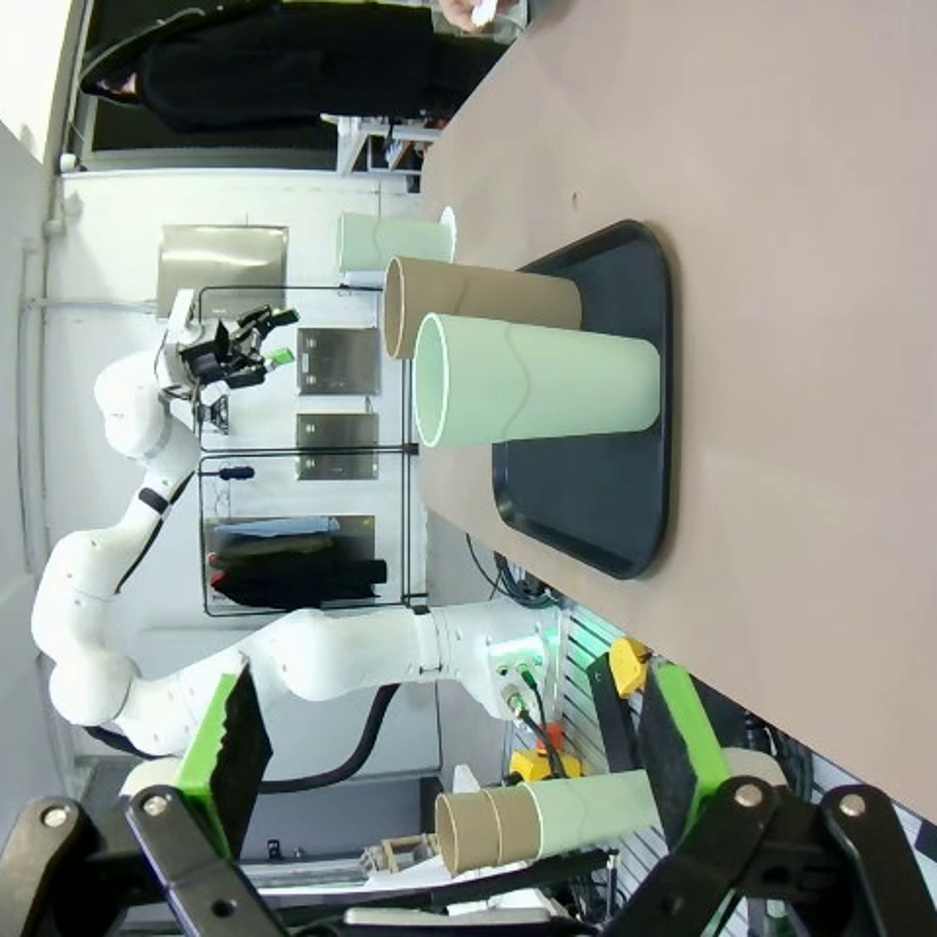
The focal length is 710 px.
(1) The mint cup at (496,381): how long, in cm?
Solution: 17.1 centimetres
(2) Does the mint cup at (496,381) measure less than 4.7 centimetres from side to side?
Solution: No
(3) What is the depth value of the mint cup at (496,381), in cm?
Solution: 42.3 centimetres
